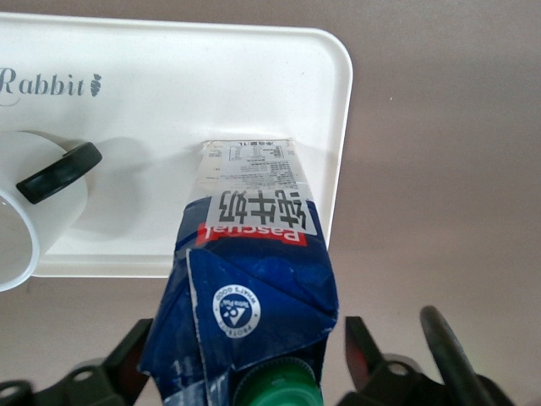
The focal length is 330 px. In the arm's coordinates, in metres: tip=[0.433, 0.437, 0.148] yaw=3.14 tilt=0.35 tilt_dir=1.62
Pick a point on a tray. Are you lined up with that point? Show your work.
Tray: at (147, 90)
Going straight down, the gripper lands at: (254, 197)
Gap right in the picture ≈ -0.078 m
Gap up in the picture ≈ 0.095 m
Picture right, in the arm's axes = (cos(yaw), sin(yaw)) = (cos(3.14), sin(3.14)) = (-1.000, 0.002)
Picture up, in the arm's axes = (-sin(yaw), cos(yaw)) = (-0.002, -1.000)
Move = gap right * picture right + gap up * picture up = -0.078 * (-1.000, 0.002) + 0.095 * (-0.002, -1.000) = (0.078, -0.095) m
Target = tip + move = (0.433, 0.437) + (0.078, -0.095) = (0.511, 0.342) m
Distance to move = sqrt(0.078^2 + (-0.095)^2) = 0.123 m
Lined up (within 0.02 m)? 0.123 >= 0.02, so no
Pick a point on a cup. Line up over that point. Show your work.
Cup: at (44, 190)
Going straight down, the gripper lands at: (254, 197)
Gap right in the picture ≈ -0.128 m
Gap up in the picture ≈ 0.046 m
Picture right, in the arm's axes = (cos(yaw), sin(yaw)) = (cos(3.14), sin(3.14)) = (-1.000, 0.002)
Picture up, in the arm's axes = (-sin(yaw), cos(yaw)) = (-0.002, -1.000)
Move = gap right * picture right + gap up * picture up = -0.128 * (-1.000, 0.002) + 0.046 * (-0.002, -1.000) = (0.128, -0.046) m
Target = tip + move = (0.433, 0.437) + (0.128, -0.046) = (0.561, 0.391) m
Distance to move = sqrt(0.128^2 + (-0.046)^2) = 0.136 m
Lined up to begin with (within 0.02 m)? 0.136 >= 0.02, so no
